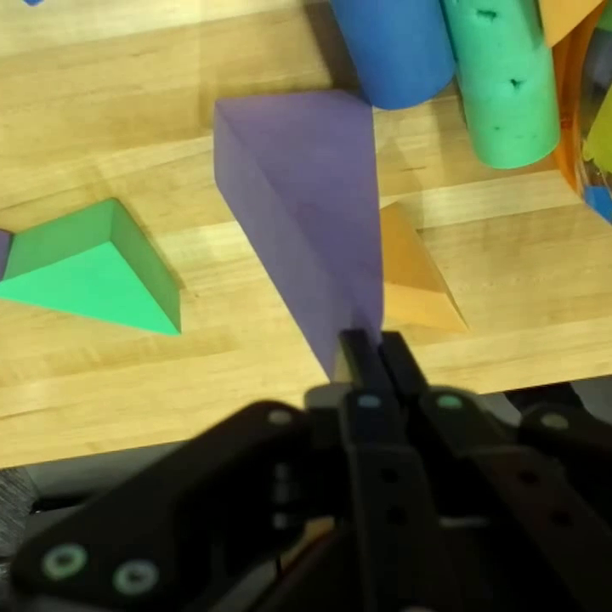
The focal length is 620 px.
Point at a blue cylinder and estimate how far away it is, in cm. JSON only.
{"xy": [398, 51], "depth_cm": 23.6}
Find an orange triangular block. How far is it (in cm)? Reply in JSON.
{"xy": [417, 276], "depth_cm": 29.4}
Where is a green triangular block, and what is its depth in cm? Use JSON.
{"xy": [100, 268], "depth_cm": 29.5}
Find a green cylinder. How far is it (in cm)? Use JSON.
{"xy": [504, 85], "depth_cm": 25.2}
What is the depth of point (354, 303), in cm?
16.8
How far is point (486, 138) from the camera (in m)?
0.276
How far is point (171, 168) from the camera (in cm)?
30.3
